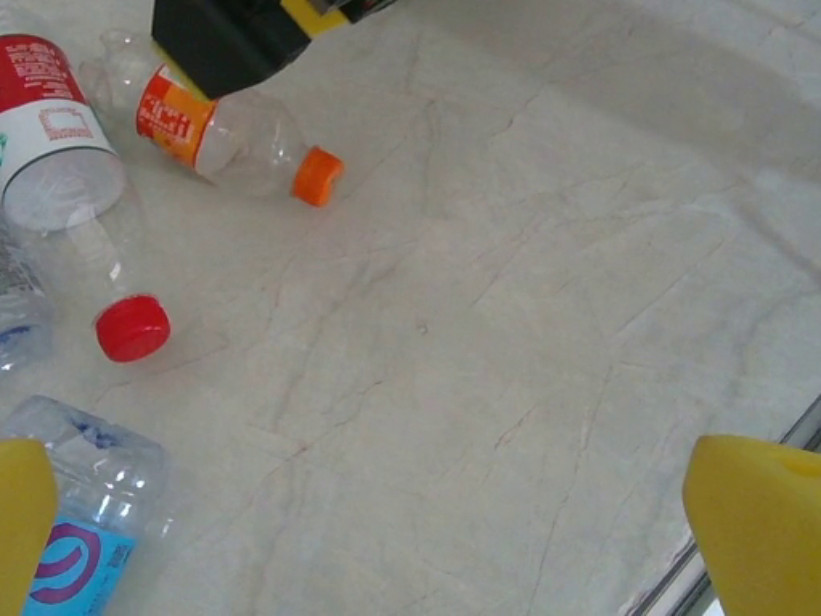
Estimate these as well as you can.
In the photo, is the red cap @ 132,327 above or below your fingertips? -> Above
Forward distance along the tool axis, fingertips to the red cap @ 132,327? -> 17.2 centimeters
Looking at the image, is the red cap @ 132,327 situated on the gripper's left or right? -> Left
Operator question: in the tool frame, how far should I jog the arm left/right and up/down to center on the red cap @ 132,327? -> 10.6 centimeters to the left / 9.3 centimeters down
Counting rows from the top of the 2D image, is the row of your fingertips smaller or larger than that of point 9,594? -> Smaller
